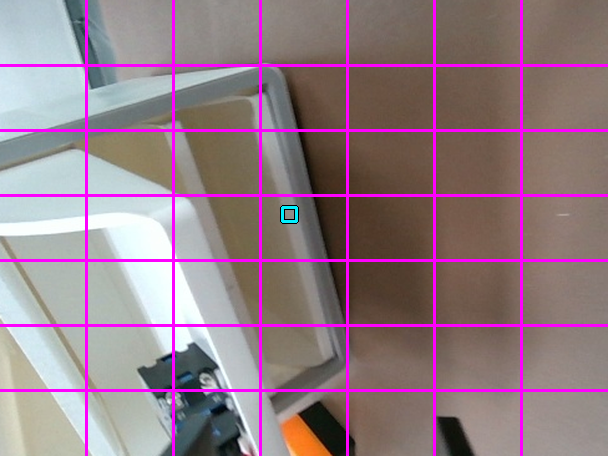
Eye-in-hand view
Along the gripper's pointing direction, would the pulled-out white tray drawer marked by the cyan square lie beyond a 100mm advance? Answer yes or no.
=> Yes.
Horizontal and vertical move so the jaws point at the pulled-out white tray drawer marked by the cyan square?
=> Move 43mm to the left and 86mm up to align with the pulled-out white tray drawer marked by the cyan square.
